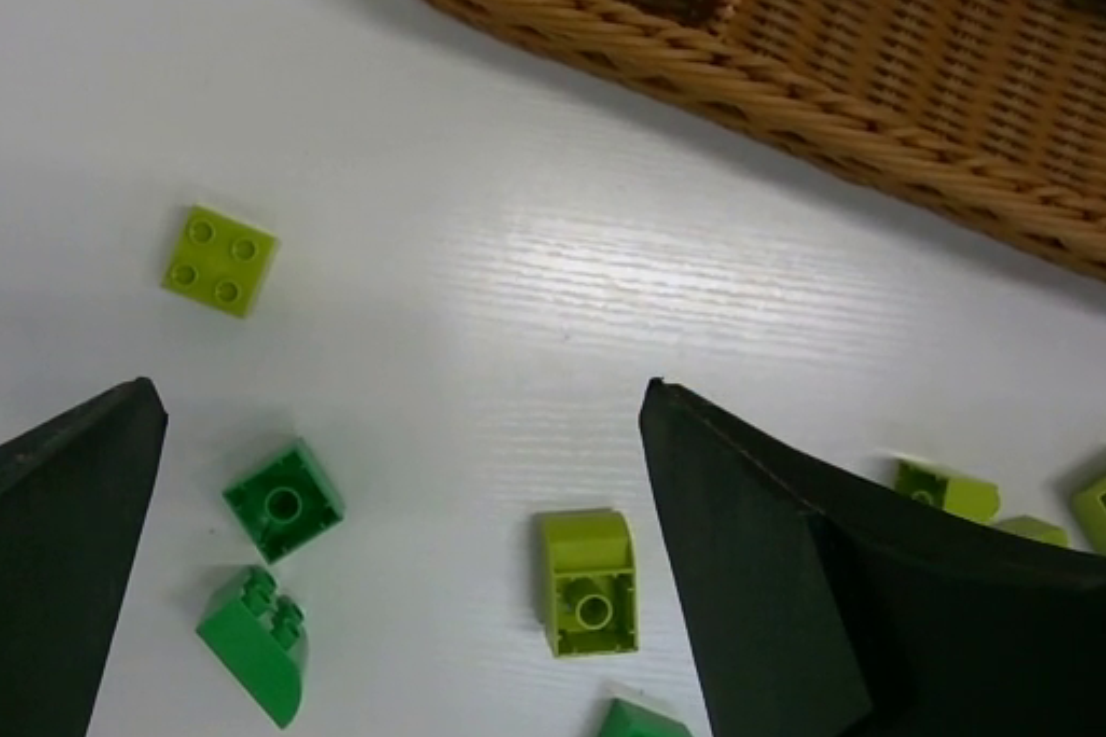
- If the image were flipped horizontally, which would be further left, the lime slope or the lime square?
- the lime slope
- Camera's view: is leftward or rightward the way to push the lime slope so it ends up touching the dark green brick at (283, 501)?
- leftward
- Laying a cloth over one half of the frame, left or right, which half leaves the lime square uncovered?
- right
